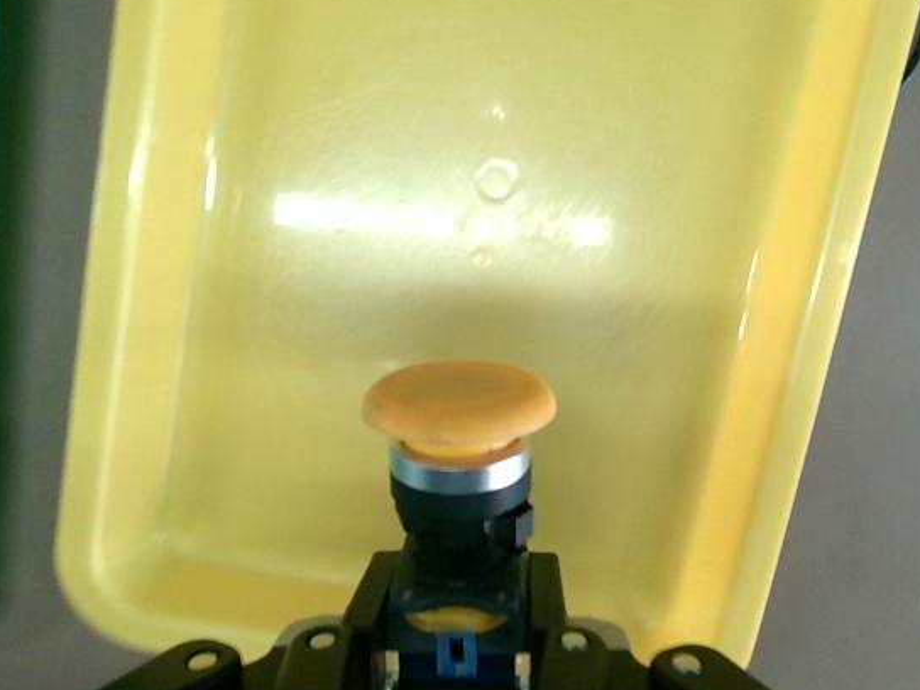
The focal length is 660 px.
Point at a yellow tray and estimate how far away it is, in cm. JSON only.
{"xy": [584, 168], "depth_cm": 25.4}
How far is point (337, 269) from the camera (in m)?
0.254
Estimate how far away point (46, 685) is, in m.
0.272
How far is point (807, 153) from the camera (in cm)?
24.8
